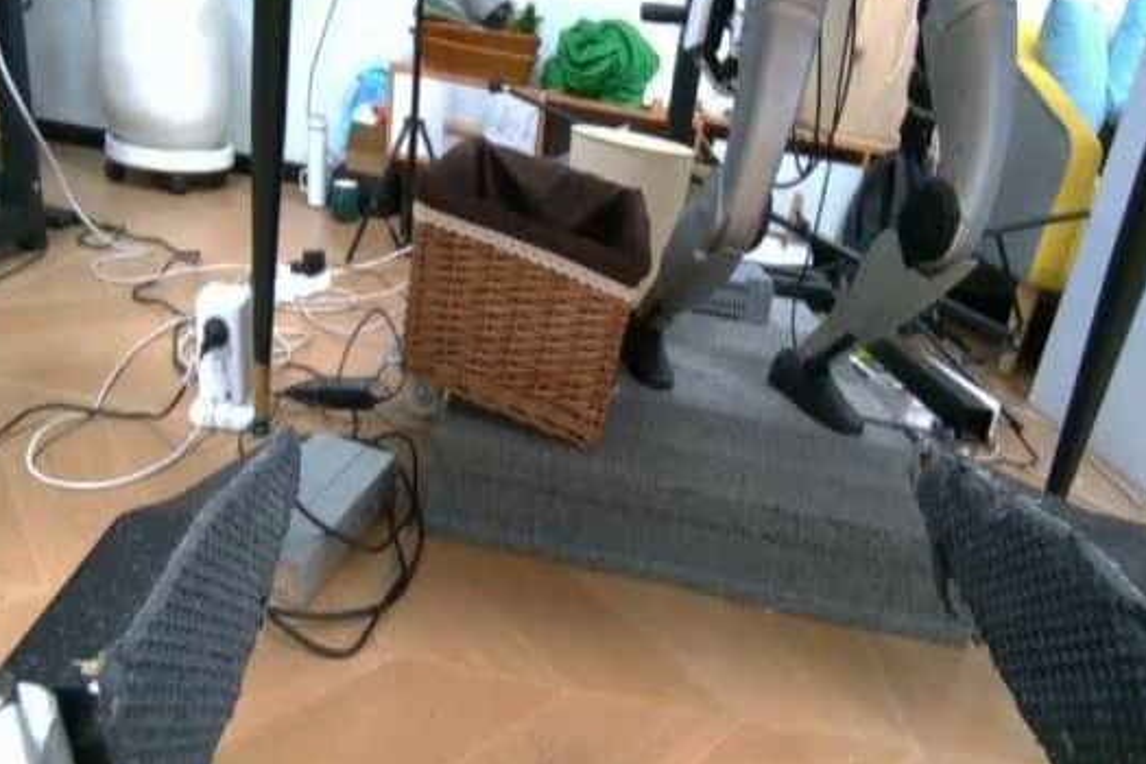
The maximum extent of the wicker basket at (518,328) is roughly 28.6 centimetres.
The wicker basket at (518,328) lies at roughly 94.6 centimetres from the camera.
